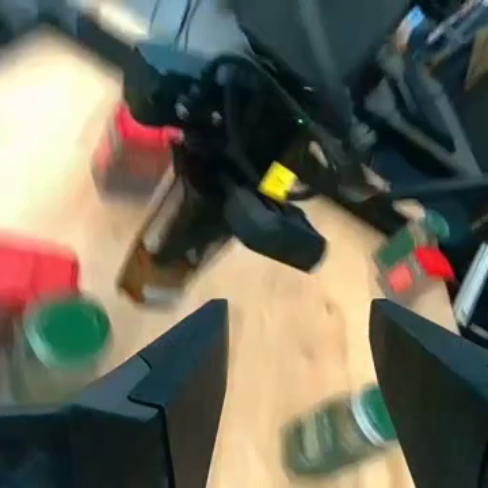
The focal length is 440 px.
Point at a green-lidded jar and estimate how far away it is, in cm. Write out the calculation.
Location: (63, 340)
Endpoints: (14, 349), (107, 349)
Apparent size = 107 - 14 = 93 px
Real size ≈ 4.7 cm
Distance = focal length × real size / apparent size = 440 × 4.7 / 93 = 22.2 cm
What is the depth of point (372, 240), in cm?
70.6
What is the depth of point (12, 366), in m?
0.23
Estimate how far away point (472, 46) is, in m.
1.68
